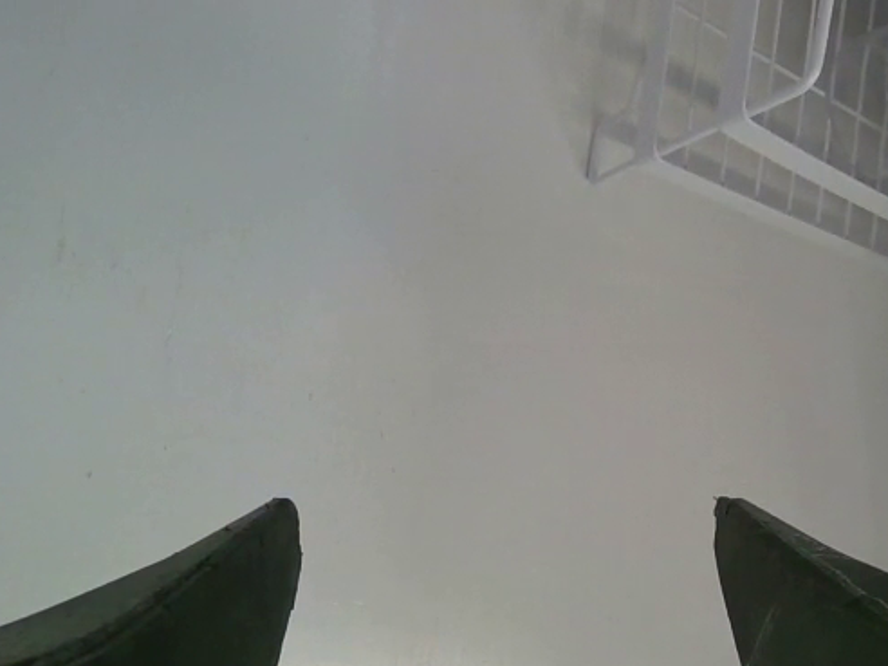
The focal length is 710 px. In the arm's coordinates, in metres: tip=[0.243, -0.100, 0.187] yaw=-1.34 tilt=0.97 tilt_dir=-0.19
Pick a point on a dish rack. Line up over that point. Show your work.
Dish rack: pixel (730, 114)
Going straight down, the gripper lands at: (303, 467)
Error right in the image ≈ 0.159 m
Error up in the image ≈ 0.149 m
Image right, in the arm's axes = (cos(yaw), sin(yaw)) = (cos(-1.34), sin(-1.34)) = (0.229, -0.973)
Image up, in the arm's axes = (-sin(yaw), cos(yaw)) = (0.973, 0.229)
Move = error right * image right + error up * image up = 0.159 * (0.229, -0.973) + 0.149 * (0.973, 0.229) = (0.181, -0.121) m
Goal = tip + move = (0.243, -0.100) + (0.181, -0.121) = (0.424, -0.221) m
Distance to move = sqrt(0.181^2 + (-0.121)^2) = 0.218 m
Already lined up (within 0.02 m)? 0.218 >= 0.02, so no
